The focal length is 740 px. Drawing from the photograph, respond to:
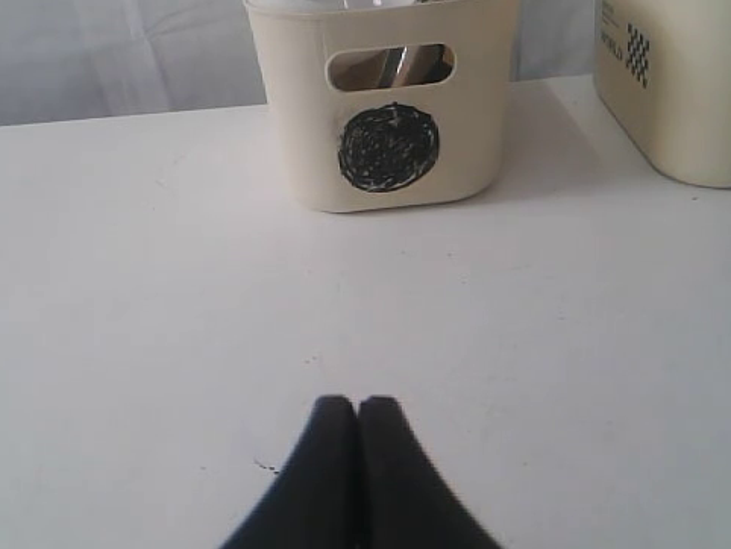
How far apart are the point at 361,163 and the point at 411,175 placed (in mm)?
39

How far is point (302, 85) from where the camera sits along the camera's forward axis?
51.6 cm

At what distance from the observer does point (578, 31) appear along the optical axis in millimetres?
813

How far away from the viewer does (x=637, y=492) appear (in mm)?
341

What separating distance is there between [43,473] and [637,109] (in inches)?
19.96

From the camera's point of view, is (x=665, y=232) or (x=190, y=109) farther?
(x=190, y=109)

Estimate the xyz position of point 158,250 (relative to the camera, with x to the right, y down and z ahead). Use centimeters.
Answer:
(-15.3, -1.7, 54.8)

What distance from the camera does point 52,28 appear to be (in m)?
0.81

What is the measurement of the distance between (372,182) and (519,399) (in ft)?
0.71

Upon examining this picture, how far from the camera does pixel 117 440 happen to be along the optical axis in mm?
387

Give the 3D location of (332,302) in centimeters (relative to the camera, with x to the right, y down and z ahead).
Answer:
(-2.1, 1.8, 47.9)

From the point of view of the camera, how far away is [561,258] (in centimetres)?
50.4

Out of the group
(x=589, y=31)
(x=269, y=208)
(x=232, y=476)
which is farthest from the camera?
(x=589, y=31)

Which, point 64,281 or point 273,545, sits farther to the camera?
point 64,281

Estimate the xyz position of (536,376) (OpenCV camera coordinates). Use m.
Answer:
(0.092, 0.055, 0.409)

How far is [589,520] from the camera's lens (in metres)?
0.33

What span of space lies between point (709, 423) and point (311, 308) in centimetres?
23.1

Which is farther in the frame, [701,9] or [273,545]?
[701,9]

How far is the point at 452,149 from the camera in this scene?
0.54 m

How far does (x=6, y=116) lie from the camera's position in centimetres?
86.6

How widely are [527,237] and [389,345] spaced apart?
15.1 centimetres

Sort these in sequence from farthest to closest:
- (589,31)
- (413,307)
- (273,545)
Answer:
(589,31)
(413,307)
(273,545)

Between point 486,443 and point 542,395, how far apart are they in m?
0.05
